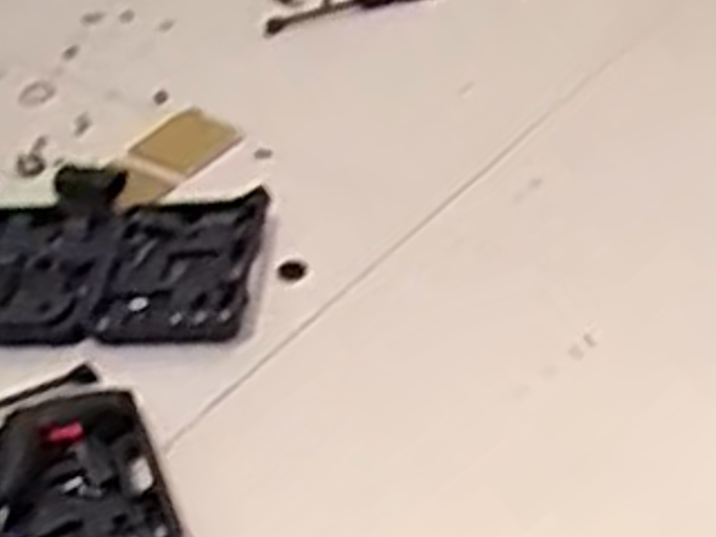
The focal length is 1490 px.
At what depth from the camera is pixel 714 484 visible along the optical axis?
5.347 feet

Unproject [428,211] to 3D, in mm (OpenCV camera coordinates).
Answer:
(88, -71, 1868)

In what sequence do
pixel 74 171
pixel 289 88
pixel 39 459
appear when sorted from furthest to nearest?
1. pixel 289 88
2. pixel 74 171
3. pixel 39 459

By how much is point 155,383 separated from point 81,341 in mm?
112

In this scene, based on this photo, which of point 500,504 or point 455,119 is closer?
point 500,504

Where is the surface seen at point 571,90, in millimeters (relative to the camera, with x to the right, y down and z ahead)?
(278, -231, 1959)

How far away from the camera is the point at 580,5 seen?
7.578ft

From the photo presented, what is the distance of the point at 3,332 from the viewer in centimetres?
167.2

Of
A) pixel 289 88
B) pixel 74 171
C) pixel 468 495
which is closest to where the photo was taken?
pixel 468 495

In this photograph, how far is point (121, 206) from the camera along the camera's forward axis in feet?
6.039

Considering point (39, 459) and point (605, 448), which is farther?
point (605, 448)

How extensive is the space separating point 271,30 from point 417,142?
1.247ft

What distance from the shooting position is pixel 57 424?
1495mm

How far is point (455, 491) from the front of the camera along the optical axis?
1.637 m

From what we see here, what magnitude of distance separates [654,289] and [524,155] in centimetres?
27.7

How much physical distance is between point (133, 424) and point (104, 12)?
97.6 cm

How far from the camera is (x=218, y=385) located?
1625mm

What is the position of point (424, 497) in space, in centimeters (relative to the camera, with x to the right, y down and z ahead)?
(7.3, 25.3, 163.3)

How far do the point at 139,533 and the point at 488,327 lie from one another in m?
0.489

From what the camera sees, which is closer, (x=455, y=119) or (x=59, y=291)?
(x=59, y=291)

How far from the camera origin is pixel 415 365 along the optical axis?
1.663m

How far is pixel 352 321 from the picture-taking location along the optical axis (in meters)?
1.715

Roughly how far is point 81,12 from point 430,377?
3.132 feet
